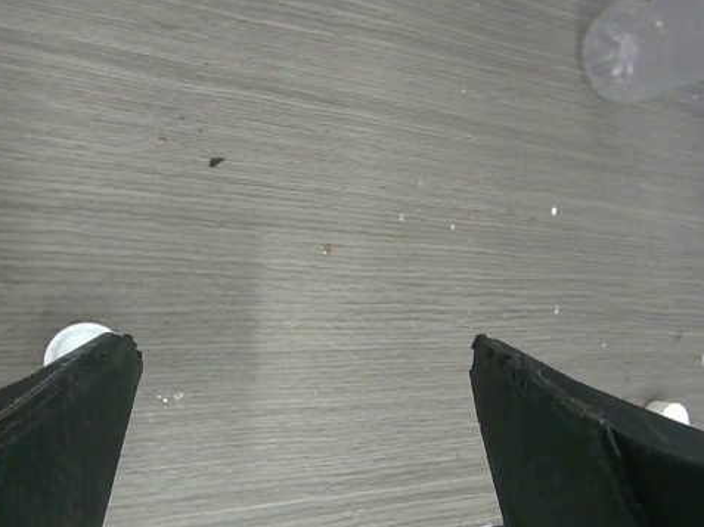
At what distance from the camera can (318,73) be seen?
290 mm

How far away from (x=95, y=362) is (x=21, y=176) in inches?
5.56

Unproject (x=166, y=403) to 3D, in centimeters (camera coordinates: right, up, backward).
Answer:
(-8.2, -6.2, -24.9)

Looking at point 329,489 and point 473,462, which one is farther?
point 473,462

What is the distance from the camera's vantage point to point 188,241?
0.256 m

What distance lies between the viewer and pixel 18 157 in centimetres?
22.3

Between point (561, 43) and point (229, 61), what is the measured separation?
22.2 centimetres

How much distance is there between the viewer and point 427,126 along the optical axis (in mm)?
322

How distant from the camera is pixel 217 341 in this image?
0.856ft

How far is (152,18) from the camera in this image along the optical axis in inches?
9.89

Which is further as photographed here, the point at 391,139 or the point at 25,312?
the point at 391,139

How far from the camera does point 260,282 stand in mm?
272

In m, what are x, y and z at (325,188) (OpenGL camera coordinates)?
(-0.014, 0.037, -0.290)

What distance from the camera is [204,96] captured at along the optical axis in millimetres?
261

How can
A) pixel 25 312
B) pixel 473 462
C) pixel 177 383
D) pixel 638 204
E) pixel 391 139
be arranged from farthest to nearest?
pixel 638 204 > pixel 473 462 > pixel 391 139 > pixel 177 383 > pixel 25 312

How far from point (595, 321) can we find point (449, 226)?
5.18 inches

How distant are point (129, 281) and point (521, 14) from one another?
0.279m
